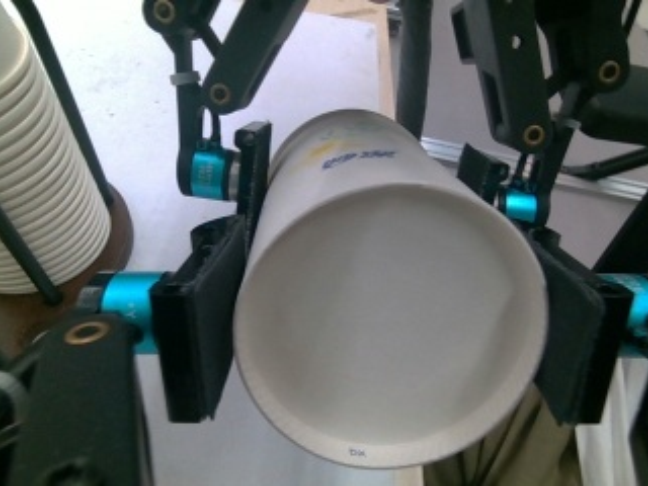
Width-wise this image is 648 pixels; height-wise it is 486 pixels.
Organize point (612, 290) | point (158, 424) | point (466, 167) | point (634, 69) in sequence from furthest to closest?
point (634, 69) → point (158, 424) → point (466, 167) → point (612, 290)

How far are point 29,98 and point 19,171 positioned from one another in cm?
2.7

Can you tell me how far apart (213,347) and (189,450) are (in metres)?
0.138

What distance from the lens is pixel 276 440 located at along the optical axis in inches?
7.86

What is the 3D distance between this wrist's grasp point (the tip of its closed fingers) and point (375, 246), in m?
0.040

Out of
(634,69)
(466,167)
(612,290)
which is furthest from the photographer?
(634,69)

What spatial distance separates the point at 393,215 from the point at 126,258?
0.209 m

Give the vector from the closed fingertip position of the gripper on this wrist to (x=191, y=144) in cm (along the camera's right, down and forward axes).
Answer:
(-4.7, -3.4, 0.5)

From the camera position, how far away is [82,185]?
0.682 ft

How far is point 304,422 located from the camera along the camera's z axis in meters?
0.083

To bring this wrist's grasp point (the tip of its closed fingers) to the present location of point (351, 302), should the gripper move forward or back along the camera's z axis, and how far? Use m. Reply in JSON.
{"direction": "back", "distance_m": 0.036}

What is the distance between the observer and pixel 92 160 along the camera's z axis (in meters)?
0.223

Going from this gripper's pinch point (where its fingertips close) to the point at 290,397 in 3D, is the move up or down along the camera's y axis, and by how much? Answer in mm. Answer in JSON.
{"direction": "down", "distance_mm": 21}

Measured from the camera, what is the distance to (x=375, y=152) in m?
0.087

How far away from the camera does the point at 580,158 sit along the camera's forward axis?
4.259 ft

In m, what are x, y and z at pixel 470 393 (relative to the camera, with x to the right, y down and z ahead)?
(0.028, 0.028, 0.082)

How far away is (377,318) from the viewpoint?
0.259 ft

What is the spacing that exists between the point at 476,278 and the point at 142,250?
0.219 metres

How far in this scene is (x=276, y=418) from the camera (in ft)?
0.266

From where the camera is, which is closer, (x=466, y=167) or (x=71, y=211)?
(x=466, y=167)

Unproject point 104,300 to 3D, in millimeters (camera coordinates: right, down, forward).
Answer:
(-38, 10, 76)

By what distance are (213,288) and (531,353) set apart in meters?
0.059

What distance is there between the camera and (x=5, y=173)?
16.2cm

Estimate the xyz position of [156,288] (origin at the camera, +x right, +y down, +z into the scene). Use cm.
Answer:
(-2.8, 0.8, 7.4)

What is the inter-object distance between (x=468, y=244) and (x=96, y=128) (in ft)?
1.010

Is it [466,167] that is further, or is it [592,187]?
[592,187]
